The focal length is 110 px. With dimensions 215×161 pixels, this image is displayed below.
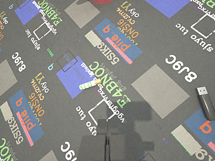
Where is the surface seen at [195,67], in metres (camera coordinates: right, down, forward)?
(0.154, -0.023, 0.200)

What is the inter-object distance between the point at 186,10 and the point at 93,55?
0.208m

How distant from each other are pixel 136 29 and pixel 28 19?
29.3cm

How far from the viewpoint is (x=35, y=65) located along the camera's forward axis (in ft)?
0.885

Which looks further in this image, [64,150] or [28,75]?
[28,75]

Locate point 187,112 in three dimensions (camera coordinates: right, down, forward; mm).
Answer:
(131, 52, 187)

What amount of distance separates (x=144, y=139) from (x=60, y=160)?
15.7 centimetres

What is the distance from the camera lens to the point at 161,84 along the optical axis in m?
0.204

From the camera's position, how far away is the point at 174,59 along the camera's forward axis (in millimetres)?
210

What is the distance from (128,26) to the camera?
0.801ft

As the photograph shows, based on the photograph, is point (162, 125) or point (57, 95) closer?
point (162, 125)

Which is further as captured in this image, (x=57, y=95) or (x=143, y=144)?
(x=57, y=95)

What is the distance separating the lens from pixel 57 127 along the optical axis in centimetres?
22.4

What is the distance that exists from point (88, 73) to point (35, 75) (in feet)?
0.424

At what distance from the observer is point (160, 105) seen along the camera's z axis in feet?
0.646

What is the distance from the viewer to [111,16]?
258mm

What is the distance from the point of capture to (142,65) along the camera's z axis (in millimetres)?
219
